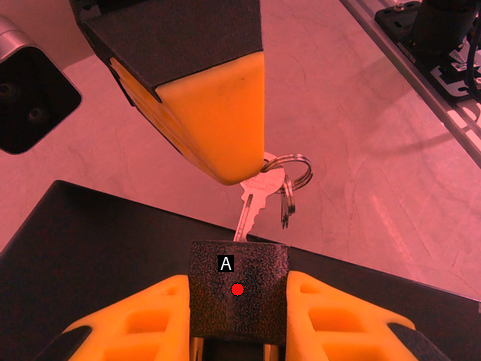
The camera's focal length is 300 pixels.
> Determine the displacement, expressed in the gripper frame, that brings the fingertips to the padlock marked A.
To get to the padlock marked A: 0.0 centimeters to the left, 0.7 centimeters up and 0.5 centimeters back.
